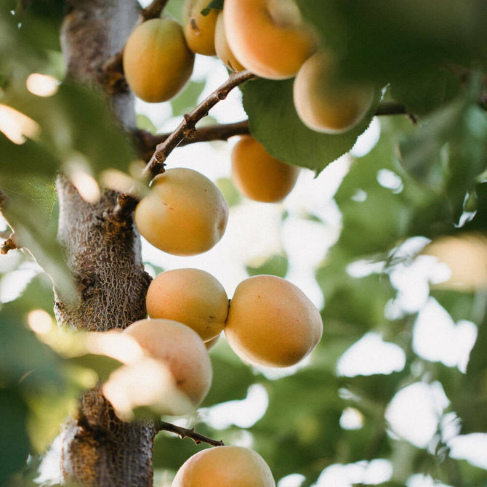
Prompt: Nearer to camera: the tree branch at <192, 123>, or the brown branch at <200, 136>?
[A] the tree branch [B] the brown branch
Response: A

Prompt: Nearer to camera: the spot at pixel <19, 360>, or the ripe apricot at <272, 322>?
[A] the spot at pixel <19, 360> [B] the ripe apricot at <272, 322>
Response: A

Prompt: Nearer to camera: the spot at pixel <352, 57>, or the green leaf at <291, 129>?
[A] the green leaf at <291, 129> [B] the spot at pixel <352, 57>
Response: B

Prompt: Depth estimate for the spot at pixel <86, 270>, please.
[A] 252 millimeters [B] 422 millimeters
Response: B

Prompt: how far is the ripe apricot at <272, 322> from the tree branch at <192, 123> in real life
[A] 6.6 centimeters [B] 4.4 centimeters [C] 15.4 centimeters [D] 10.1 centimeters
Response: D

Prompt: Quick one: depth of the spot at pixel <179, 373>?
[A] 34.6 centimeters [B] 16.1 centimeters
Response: A

